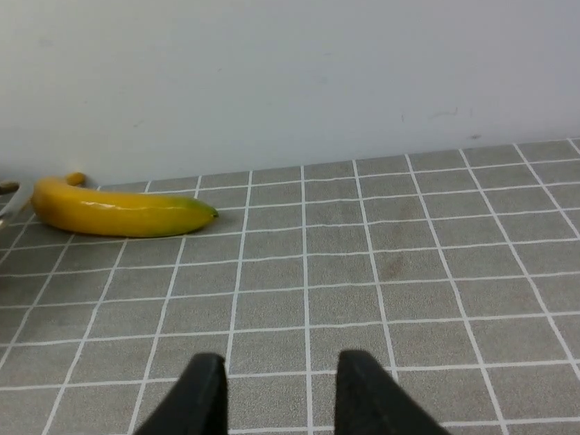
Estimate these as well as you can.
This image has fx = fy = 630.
Farther one, the point at x=285, y=416 or the point at x=435, y=81?
=> the point at x=435, y=81
What's the additional depth of the point at x=530, y=10 compared with the point at x=279, y=314 in cm?
=> about 10.5 centimetres
What is the true 3D distance from the point at x=530, y=10 to the point at x=435, y=81 in cm?
=> about 8.1 centimetres
what depth is the point at x=139, y=264 at
(Unit: cm)
=> about 43.0 centimetres
Depth estimate for the point at x=143, y=270, please. (Unit: cm)
=> about 42.4 centimetres
Estimate the camera's range to the point at x=440, y=254. (Unit: cm)
=> about 40.5 centimetres
